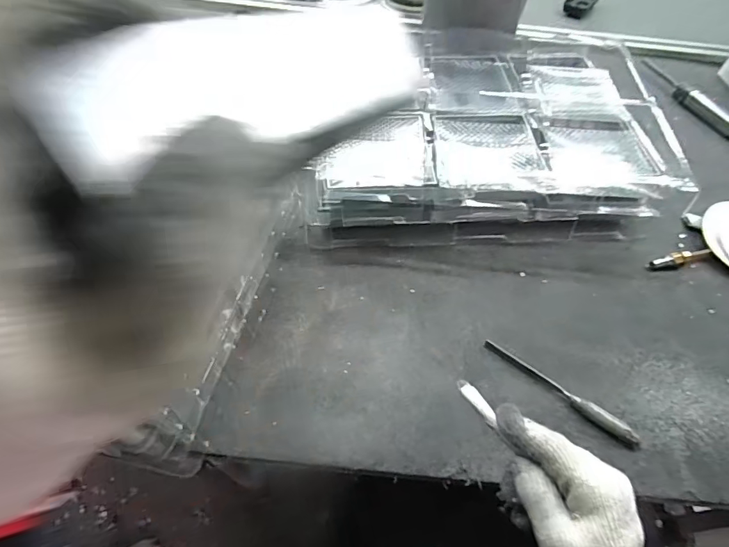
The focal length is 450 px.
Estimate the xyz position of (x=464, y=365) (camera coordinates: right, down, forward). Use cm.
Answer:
(11.4, 10.3, 49.4)

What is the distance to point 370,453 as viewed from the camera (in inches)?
17.46

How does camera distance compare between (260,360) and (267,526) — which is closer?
(260,360)

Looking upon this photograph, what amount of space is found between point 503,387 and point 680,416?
19.9 centimetres

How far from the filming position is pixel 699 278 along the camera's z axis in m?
0.596

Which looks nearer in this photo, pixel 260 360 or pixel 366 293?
pixel 260 360

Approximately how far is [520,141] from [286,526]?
0.972m

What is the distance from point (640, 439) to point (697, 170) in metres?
0.629

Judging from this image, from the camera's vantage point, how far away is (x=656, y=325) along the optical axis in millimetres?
542

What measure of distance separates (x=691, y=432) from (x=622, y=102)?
18.64 inches

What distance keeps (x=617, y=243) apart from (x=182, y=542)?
1116 mm

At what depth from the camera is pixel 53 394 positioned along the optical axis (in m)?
0.101

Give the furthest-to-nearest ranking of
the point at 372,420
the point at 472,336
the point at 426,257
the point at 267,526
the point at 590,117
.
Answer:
the point at 267,526, the point at 590,117, the point at 426,257, the point at 472,336, the point at 372,420

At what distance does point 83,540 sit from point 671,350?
4.157ft

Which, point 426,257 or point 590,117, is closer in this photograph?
point 426,257

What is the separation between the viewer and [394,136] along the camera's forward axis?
0.599 m

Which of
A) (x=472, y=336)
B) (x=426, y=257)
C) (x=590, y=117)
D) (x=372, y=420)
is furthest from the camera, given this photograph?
(x=590, y=117)

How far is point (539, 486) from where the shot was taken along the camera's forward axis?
33.1 centimetres

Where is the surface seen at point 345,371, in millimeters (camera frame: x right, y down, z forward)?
(-19, 108, 491)

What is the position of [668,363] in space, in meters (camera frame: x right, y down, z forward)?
(0.362, 0.107, 0.510)

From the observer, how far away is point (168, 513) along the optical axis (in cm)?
108.3

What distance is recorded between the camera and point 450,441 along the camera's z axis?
1.469ft

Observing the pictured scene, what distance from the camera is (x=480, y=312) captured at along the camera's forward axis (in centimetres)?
53.3
